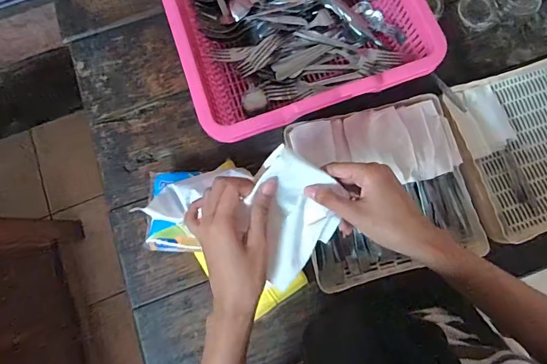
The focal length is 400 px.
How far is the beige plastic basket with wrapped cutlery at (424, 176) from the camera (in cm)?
51.8
